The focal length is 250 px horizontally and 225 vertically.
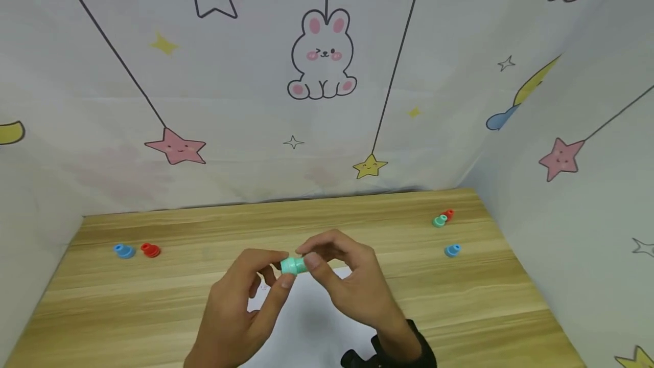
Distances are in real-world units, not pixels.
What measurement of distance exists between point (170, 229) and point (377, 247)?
1.570 ft

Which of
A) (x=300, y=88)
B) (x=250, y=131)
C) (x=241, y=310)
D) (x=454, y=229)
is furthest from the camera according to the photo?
(x=454, y=229)

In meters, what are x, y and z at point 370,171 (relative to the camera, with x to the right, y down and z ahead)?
(0.101, -0.034, 0.637)

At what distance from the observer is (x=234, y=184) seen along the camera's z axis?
0.574 metres

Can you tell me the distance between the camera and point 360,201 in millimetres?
674

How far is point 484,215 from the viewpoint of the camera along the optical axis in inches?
26.11

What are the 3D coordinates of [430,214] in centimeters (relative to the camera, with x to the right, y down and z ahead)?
(26.1, 8.8, 65.6)

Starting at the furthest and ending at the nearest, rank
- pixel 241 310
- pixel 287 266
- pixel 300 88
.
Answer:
pixel 300 88 → pixel 287 266 → pixel 241 310

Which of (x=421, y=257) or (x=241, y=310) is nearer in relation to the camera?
(x=241, y=310)

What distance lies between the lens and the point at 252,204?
63.7 cm

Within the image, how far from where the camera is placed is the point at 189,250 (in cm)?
54.3

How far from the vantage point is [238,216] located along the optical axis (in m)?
0.606

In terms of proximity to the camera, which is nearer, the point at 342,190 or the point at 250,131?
the point at 250,131

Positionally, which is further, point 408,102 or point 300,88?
point 408,102

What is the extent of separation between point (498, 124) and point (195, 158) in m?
0.628

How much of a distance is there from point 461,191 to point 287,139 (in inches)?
21.16

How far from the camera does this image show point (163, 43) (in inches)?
13.01

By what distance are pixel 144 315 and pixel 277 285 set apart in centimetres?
36.0

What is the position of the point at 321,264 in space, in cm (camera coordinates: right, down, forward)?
(-1.0, 9.4, 26.2)

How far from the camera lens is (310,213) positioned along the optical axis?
63.2 centimetres

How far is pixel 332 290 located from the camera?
265 mm

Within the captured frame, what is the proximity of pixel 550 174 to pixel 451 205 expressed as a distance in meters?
0.221

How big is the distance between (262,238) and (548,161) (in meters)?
0.662
